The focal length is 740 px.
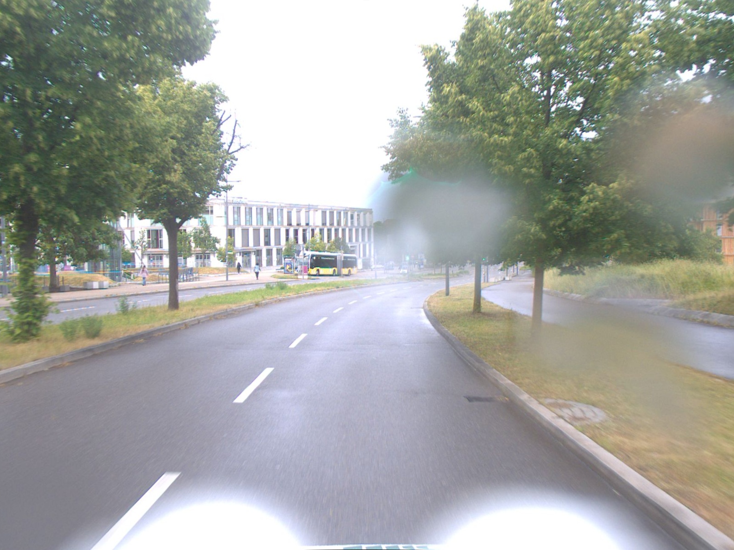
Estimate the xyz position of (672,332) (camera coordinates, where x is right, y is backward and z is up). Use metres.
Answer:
(6.24, -15.18, -1.13)

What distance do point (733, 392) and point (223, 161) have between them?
16.8 m

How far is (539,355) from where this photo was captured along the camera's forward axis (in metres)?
12.2

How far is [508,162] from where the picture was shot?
11844 mm

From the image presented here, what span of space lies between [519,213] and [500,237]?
66 centimetres

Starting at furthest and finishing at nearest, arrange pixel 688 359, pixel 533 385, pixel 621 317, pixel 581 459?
pixel 621 317
pixel 688 359
pixel 533 385
pixel 581 459

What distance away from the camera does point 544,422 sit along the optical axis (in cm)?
758

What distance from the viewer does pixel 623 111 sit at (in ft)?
37.5

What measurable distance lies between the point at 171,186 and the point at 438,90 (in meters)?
10.6

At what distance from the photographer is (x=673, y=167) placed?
38.2ft

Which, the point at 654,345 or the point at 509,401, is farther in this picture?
the point at 654,345

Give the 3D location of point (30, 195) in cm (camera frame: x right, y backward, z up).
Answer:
(-575, -1264, 129)

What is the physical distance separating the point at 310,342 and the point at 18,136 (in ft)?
21.9

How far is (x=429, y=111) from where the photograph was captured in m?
15.0

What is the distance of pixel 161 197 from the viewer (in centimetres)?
2112

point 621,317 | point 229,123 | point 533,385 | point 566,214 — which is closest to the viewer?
point 533,385

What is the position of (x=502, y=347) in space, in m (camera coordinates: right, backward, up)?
(2.46, -13.47, -1.26)

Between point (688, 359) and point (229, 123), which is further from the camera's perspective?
point (229, 123)

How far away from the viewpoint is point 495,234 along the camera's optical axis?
41.8ft

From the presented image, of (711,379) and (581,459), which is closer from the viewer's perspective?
(581,459)

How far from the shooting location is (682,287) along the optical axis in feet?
82.8

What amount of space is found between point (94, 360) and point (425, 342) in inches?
274

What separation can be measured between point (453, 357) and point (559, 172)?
12.1ft
